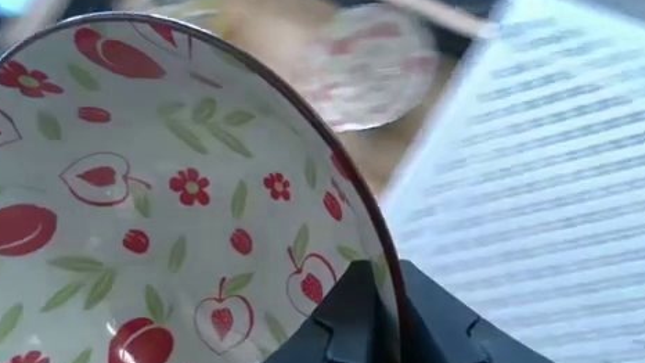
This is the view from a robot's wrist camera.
As far as I can tell, point (451, 355) is 0.06 metres from the camera.
The estimated distance from point (438, 219) to point (294, 208) is 0.14 metres.
Point (294, 208) lies at roughly 0.13 metres from the camera.
As far as I can tell, point (323, 338) is 0.07 metres from the camera.
Point (555, 146) is at a depth of 0.23 metres.
The camera is separated from point (597, 122) by 0.22 metres.
Point (80, 117) sits 0.14 metres from the camera.
